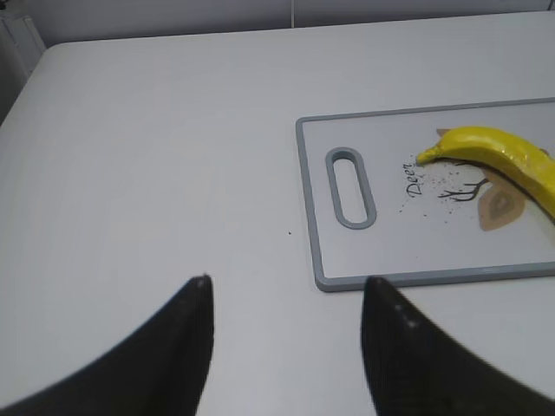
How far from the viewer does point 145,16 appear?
26.19 inches

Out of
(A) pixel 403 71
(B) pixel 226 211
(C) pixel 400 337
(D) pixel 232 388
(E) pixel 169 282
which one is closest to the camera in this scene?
(C) pixel 400 337

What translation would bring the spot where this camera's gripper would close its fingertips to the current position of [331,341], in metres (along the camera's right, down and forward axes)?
(0.040, 0.087, 0.228)

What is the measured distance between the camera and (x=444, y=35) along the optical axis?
62.4 cm

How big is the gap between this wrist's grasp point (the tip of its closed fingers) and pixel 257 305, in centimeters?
26.1

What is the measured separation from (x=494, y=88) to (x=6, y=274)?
1.911 ft

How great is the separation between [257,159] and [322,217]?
4.37 inches

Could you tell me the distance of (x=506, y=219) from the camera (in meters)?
0.407

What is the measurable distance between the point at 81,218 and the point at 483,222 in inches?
15.85

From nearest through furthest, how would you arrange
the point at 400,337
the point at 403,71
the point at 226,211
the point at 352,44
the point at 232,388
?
1. the point at 400,337
2. the point at 232,388
3. the point at 226,211
4. the point at 403,71
5. the point at 352,44

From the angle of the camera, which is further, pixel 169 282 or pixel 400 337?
pixel 169 282

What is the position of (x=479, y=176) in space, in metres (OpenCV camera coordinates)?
(0.206, -0.019, 0.442)

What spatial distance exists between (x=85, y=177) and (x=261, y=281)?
0.248m

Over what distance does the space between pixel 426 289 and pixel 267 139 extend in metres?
0.245

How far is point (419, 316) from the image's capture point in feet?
0.310

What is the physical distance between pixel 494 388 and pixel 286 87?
0.531 m

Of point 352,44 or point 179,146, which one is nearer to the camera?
point 179,146

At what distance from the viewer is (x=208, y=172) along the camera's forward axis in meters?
0.479

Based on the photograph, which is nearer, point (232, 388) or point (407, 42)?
point (232, 388)

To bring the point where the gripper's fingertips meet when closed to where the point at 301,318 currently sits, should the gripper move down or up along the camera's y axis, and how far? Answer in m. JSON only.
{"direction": "down", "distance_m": 0.072}

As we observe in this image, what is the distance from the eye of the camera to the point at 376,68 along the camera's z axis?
23.00 inches

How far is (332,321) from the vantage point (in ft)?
1.177

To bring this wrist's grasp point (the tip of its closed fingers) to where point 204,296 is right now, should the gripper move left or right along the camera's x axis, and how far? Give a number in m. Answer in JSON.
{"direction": "left", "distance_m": 0.021}

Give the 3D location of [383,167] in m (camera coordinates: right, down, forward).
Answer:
(0.112, -0.030, 0.460)

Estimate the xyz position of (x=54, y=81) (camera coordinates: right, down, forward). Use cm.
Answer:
(-32.5, -16.5, 61.9)

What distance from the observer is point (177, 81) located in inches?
23.49

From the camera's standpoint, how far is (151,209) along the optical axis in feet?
1.474
